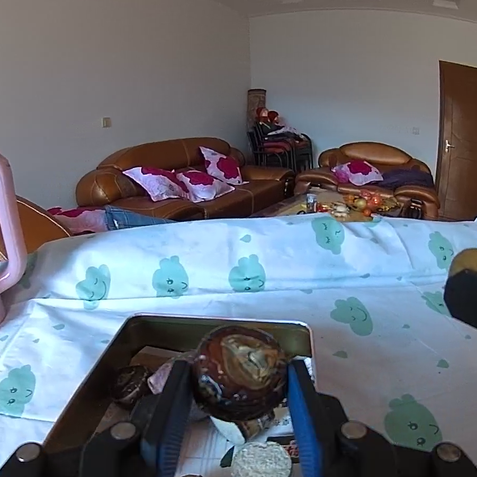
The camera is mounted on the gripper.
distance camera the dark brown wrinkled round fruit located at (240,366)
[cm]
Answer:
10.9 centimetres
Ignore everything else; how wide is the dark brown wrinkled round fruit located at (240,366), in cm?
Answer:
3.1 centimetres
